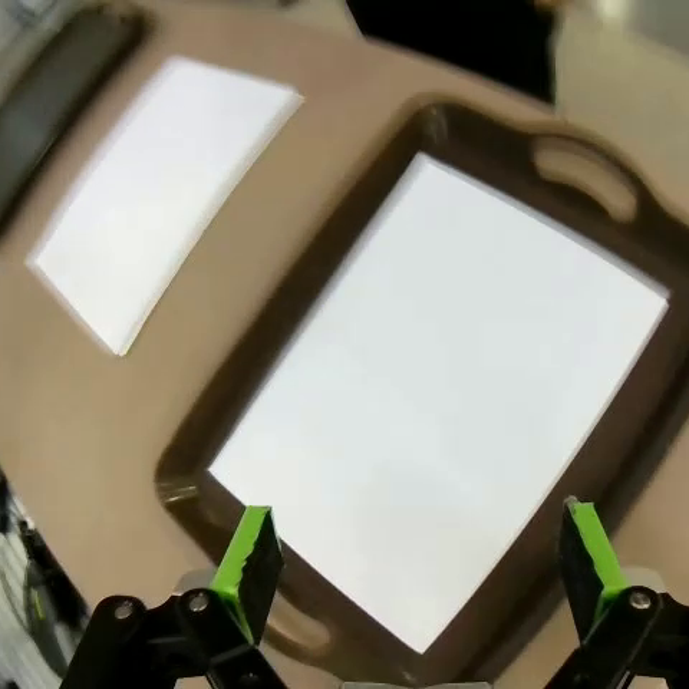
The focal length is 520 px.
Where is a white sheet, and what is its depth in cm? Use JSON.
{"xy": [472, 340], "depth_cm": 35.3}
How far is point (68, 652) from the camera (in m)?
0.475
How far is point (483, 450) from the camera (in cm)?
33.6
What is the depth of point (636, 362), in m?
0.326
